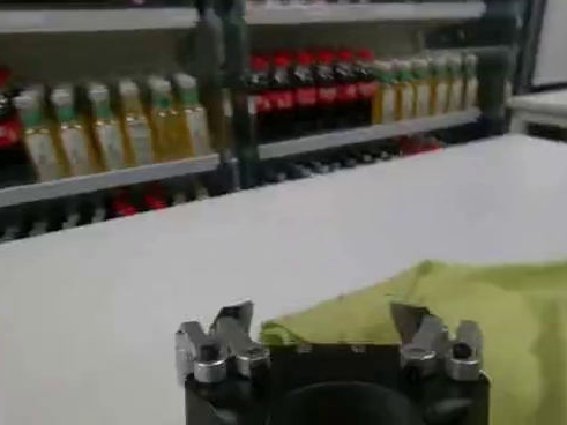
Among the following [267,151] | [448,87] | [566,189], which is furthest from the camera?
[448,87]

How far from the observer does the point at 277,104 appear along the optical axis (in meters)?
1.100

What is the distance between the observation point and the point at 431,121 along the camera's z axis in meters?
1.284

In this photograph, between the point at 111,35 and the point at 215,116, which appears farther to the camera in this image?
the point at 111,35

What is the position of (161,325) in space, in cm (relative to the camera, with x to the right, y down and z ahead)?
(-10.0, 9.2, 31.4)

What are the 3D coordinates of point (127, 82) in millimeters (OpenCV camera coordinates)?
(-402, -335, 1004)

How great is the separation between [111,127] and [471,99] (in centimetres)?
119.8

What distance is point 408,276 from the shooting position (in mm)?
331

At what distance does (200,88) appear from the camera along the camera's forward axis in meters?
1.050

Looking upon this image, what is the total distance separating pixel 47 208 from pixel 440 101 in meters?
1.301

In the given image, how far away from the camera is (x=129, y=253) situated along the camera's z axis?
430 mm

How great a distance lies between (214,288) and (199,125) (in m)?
0.757

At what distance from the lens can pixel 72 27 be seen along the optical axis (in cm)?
85.3

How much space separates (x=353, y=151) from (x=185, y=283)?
1189 mm

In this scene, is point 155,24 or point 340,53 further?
point 340,53

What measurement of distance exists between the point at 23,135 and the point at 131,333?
799mm

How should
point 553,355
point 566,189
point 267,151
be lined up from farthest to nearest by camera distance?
point 267,151, point 566,189, point 553,355

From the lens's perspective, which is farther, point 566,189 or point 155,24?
point 155,24

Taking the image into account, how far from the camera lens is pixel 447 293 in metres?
0.319

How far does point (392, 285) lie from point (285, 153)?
2.753 feet

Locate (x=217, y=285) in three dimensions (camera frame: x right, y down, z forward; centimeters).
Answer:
(-6.1, 6.9, 36.1)

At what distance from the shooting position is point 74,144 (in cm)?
93.4

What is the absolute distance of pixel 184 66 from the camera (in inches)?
45.89
